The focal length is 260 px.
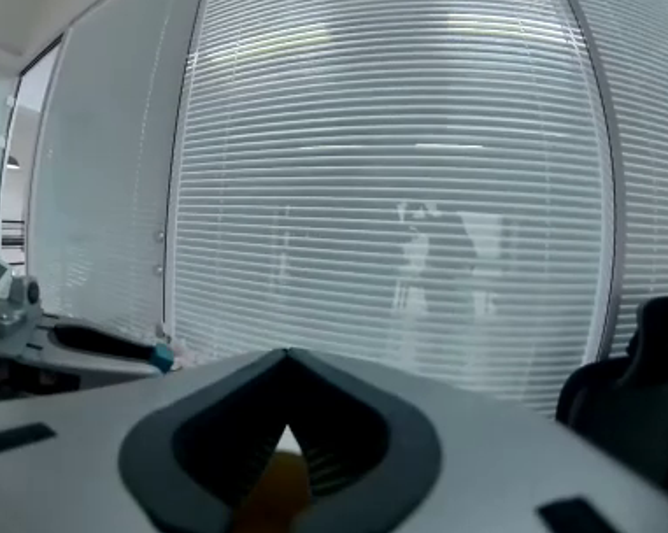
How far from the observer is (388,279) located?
21.94 inches

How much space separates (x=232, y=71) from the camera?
1.826ft

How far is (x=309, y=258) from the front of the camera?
0.583 metres

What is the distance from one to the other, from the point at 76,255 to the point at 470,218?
1.303m

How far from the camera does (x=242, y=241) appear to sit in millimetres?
609

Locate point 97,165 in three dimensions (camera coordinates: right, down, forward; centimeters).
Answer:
(-85.6, -33.7, 68.9)

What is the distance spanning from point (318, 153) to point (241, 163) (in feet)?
0.649

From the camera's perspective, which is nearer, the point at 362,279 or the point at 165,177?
the point at 362,279

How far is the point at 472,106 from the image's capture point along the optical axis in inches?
18.56

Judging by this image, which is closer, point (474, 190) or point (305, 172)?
point (474, 190)

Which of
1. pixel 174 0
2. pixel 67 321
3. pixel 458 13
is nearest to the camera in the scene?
pixel 67 321

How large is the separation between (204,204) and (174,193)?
0.366ft

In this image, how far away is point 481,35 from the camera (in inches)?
17.13

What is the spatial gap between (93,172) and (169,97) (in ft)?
1.435

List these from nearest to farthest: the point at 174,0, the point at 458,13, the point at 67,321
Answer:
the point at 67,321 < the point at 458,13 < the point at 174,0

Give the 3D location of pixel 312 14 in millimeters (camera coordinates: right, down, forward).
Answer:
(-38, -644, 496)

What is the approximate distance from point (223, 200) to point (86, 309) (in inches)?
30.33

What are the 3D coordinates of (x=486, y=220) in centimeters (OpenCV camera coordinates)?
(31.3, -8.6, 50.3)

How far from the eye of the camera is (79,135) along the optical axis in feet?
2.304

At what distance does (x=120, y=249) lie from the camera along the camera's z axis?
697 mm

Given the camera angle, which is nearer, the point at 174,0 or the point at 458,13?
the point at 458,13

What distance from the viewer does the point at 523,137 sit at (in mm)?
461

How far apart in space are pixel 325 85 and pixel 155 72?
1.998 feet
